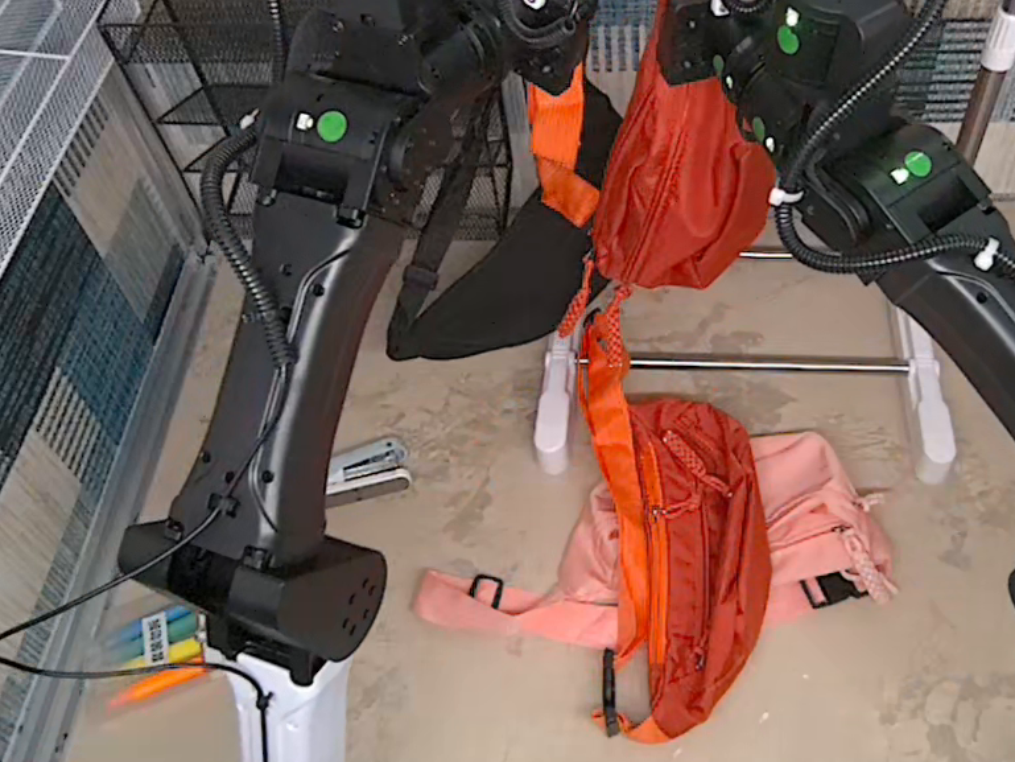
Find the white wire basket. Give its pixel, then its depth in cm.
(54, 44), 90.7 cm
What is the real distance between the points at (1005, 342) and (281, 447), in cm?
36.9
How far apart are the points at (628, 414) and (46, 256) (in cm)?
58.1
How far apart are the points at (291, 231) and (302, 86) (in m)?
0.074
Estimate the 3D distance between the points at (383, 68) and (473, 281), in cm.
45.0
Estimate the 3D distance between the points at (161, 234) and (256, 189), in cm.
80.4
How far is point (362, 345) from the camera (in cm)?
52.9
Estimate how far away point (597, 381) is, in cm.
101.1
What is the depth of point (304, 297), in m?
0.485
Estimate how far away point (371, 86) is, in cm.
51.2
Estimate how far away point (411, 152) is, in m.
0.503
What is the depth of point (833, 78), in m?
0.534
